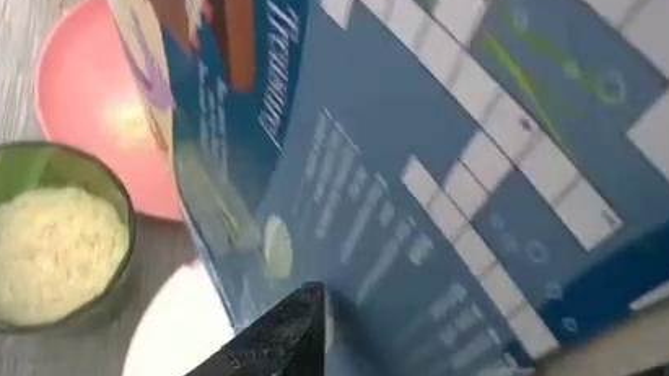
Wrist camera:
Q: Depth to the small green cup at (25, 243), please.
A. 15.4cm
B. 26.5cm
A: B
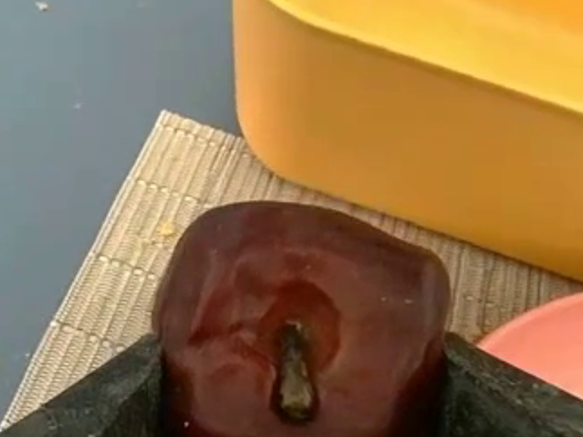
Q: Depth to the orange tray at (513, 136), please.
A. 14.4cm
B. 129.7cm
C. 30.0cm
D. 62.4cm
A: A
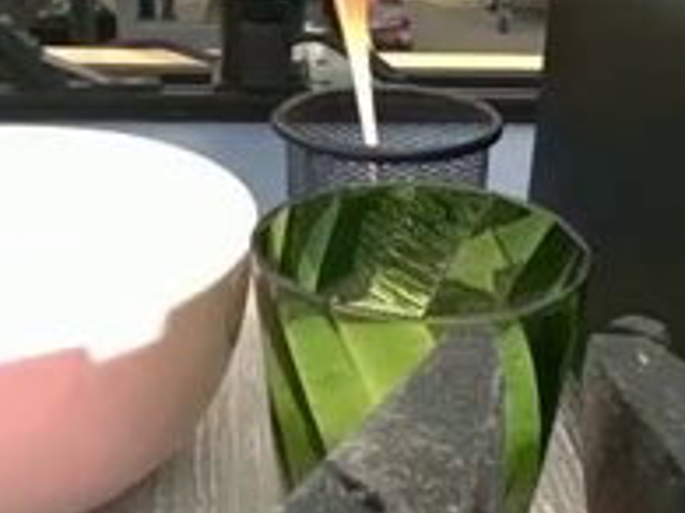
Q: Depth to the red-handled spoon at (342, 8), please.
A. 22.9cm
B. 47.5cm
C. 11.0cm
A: B
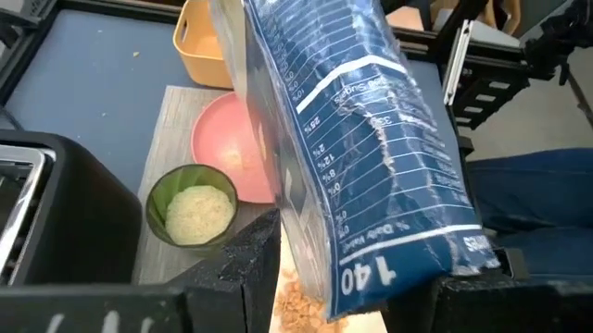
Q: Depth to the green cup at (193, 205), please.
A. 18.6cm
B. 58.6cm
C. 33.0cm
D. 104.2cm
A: C
